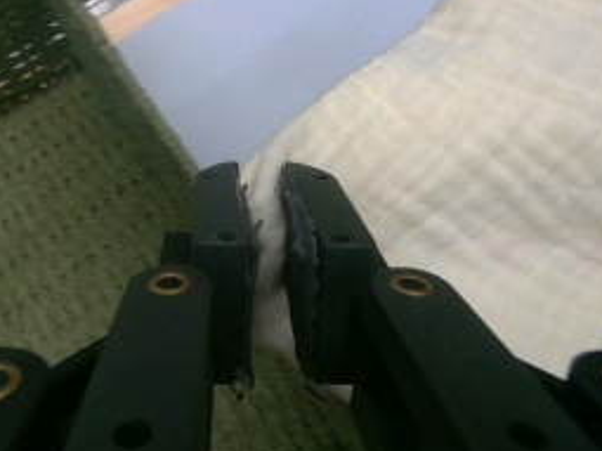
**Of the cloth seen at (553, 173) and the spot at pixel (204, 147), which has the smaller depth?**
The cloth seen at (553, 173)

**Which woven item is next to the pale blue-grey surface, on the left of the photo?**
A green woven basket or mat

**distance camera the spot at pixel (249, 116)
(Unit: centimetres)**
33.6 centimeters

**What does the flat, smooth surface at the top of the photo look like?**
It is a plain, pale blue-grey surface.

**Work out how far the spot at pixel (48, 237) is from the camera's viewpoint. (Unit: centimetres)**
29.6 centimeters

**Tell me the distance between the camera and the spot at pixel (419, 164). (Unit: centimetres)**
15.6 centimeters

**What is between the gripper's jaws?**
A fold of cream cloth

